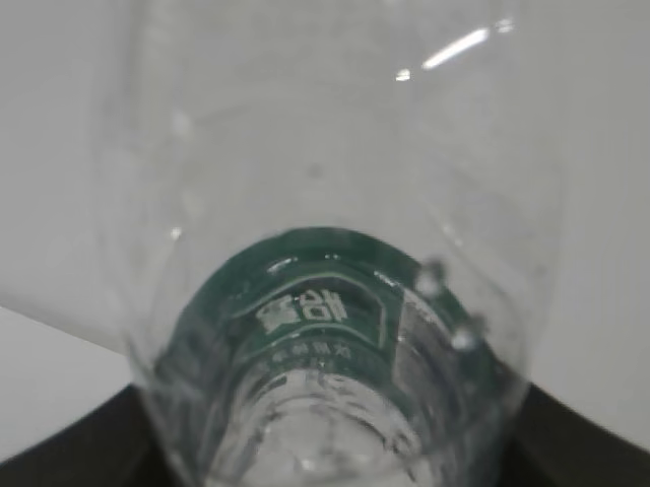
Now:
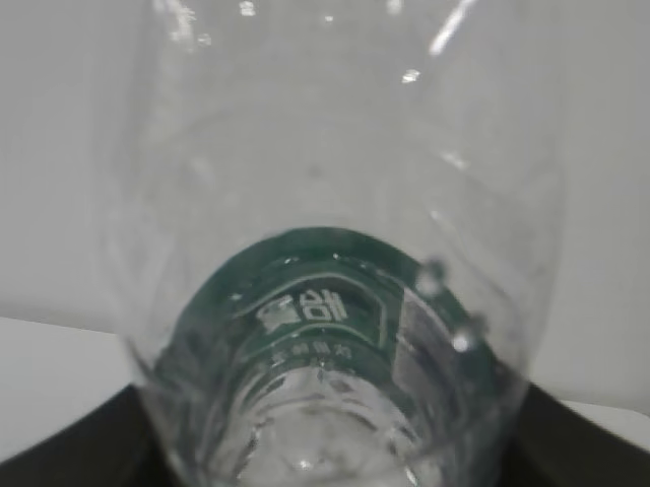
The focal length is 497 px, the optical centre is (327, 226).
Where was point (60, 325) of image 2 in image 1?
[101, 346]
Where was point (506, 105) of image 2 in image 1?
[575, 224]
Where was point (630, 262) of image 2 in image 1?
out of view
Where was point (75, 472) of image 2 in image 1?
on the gripper
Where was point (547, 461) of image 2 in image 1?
on the gripper
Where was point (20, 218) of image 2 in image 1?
[94, 239]
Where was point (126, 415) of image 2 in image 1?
on the gripper
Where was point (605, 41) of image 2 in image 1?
out of view
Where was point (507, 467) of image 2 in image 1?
on the gripper
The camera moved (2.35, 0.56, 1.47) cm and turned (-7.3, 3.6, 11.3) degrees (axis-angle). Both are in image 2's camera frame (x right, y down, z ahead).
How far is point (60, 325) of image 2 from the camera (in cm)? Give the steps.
Match in image 1: (101, 346)
Lens distortion: small
With the camera's turn undone = (101, 346) rotated by (7.3, -3.6, -11.3) degrees = (91, 328)
Shift in x = 91 - 60 = 31 px
Pixels from centre = 91 - 327 = -236 px
Depth = (focal length × move right - pixels from centre × move ahead) / shift = (497 × 2.35 - (-236) × 1.47) / 31 = (1167.95 - (-346.92)) / 31 = 1514.87 / 31 = 48.9 cm
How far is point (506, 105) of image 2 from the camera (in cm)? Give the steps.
Match in image 1: (575, 224)
Lens distortion: small
With the camera's turn undone = (575, 224) rotated by (7.3, -3.6, -11.3) degrees = (529, 117)
Shift in x = 529 - 506 = 23 px
Pixels from centre = 529 - 327 = 202 px
Depth = (focal length × move right - pixels from centre × move ahead) / shift = (497 × 2.35 - 202 × 1.47) / 23 = (1167.95 - 296.94) / 23 = 871.01 / 23 = 37.9 cm
